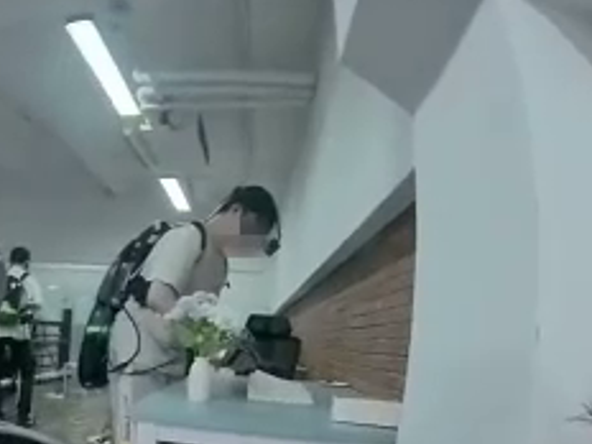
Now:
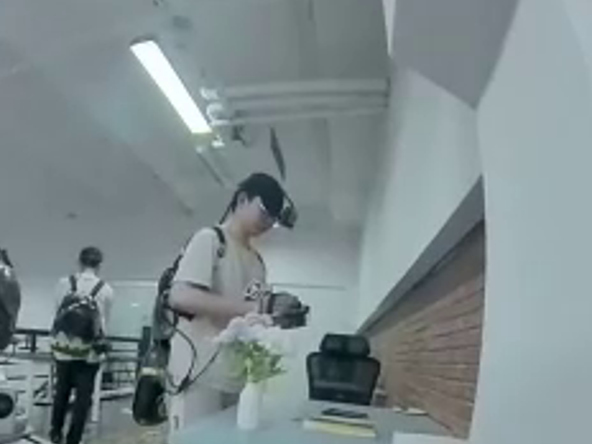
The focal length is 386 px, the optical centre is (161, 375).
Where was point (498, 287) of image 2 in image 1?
[429, 270]
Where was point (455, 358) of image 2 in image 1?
[376, 335]
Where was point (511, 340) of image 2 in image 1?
[442, 315]
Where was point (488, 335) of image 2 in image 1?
[419, 312]
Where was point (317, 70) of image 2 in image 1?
[248, 60]
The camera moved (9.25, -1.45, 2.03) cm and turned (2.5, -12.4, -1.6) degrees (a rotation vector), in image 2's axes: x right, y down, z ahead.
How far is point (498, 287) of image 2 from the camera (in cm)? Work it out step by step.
Same point in image 1: (429, 270)
Lens distortion: too large to triangulate
Estimated depth ≈ 48.4 cm
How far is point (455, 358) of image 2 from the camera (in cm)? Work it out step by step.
Same point in image 1: (376, 335)
Lens distortion: too large to triangulate
Estimated depth ≈ 118.6 cm
